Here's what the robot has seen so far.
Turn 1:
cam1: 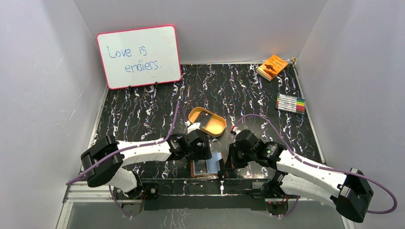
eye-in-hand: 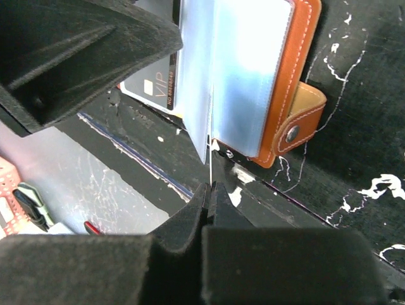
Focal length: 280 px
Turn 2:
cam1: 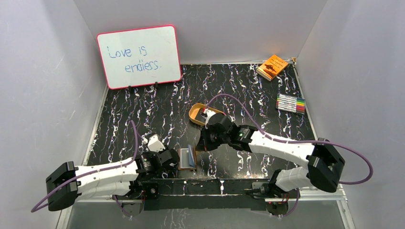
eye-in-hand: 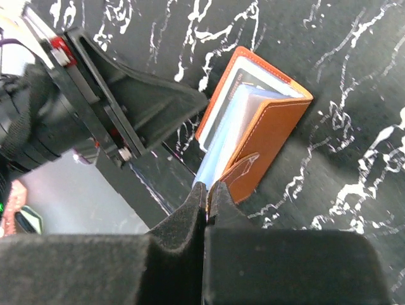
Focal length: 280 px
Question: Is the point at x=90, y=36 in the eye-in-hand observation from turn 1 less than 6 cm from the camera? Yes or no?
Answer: No

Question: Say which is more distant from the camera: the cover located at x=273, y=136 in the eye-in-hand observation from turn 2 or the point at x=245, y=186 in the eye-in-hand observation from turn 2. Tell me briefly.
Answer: The more distant is the point at x=245, y=186 in the eye-in-hand observation from turn 2.

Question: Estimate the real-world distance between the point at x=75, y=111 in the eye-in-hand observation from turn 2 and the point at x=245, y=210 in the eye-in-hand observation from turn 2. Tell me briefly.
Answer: Straight line: 17.6 cm.

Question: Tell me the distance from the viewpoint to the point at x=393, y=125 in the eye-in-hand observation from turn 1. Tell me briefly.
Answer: About 13.1 cm from the camera.

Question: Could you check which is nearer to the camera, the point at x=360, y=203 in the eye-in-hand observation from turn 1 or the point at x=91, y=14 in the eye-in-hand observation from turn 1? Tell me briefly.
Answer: The point at x=91, y=14 in the eye-in-hand observation from turn 1 is nearer.

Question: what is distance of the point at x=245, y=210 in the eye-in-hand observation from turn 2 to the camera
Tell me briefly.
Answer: I'd estimate 27.6 cm.

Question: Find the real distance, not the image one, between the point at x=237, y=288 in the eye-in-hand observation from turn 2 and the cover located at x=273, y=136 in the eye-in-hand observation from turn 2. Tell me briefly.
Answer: The distance is about 18.6 cm.

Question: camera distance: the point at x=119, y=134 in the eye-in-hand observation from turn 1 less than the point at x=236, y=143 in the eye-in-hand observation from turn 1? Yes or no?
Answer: No

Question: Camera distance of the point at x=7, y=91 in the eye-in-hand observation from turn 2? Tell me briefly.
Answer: Its depth is about 21.0 cm.

